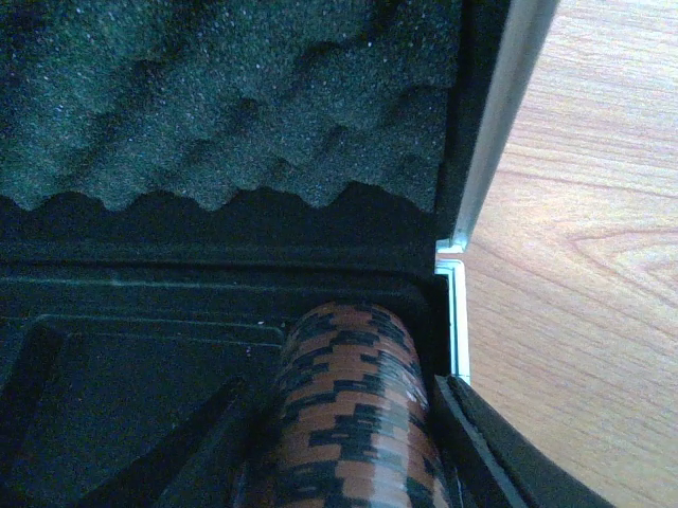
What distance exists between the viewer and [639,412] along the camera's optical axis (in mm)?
124

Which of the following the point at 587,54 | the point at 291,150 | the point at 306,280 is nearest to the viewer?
the point at 291,150

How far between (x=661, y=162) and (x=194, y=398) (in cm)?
19.6

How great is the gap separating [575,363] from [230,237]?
11.7 cm

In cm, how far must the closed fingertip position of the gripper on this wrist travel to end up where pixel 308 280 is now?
3.8

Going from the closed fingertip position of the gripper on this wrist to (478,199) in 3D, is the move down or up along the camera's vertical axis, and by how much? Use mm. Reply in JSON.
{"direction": "up", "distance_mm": 45}

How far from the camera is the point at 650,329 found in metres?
0.134

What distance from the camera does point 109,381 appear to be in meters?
0.144

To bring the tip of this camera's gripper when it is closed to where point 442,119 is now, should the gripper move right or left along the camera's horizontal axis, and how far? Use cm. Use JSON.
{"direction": "right", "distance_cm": 2.0}

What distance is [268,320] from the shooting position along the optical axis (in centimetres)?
13.5

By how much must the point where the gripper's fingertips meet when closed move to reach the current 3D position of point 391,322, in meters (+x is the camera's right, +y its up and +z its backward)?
(0.013, 0.016, -0.014)

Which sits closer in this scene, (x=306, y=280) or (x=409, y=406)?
(x=409, y=406)

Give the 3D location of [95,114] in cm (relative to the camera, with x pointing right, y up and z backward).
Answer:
(-5.4, 3.1, -9.1)

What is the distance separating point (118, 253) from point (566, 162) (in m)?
0.172

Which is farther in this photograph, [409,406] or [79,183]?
[79,183]

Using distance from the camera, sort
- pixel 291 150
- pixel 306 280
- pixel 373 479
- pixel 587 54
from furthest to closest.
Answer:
pixel 587 54 → pixel 306 280 → pixel 291 150 → pixel 373 479

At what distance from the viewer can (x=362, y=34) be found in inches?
2.60

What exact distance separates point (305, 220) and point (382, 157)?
0.107 ft

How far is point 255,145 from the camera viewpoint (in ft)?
0.328

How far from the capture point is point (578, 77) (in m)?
0.188

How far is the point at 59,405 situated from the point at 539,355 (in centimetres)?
16.4

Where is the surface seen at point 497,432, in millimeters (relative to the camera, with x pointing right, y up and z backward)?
(25, -28, -65)

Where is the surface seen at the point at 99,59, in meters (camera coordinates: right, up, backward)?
(-0.045, 0.036, -0.076)

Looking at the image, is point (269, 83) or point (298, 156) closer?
point (269, 83)

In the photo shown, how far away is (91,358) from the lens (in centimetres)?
14.9

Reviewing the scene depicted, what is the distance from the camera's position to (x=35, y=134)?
10.2cm

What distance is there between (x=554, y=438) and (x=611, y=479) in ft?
0.056
